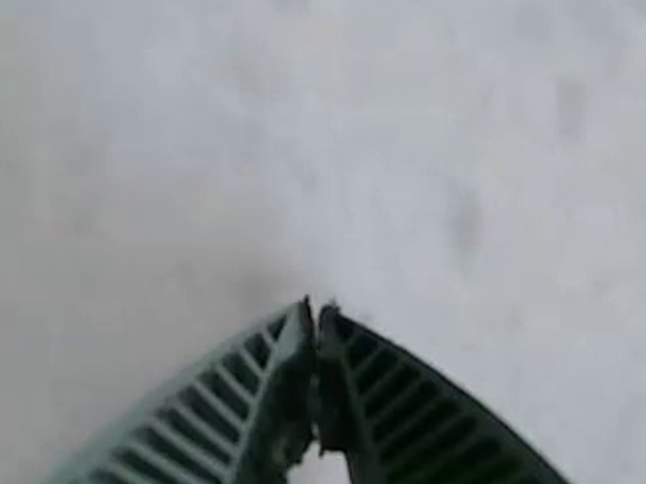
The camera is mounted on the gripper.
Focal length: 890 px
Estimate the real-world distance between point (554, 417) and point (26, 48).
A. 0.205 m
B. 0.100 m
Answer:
B.
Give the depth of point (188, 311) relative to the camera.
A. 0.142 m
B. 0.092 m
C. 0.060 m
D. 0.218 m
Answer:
A.
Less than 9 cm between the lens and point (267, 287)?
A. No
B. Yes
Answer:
A.
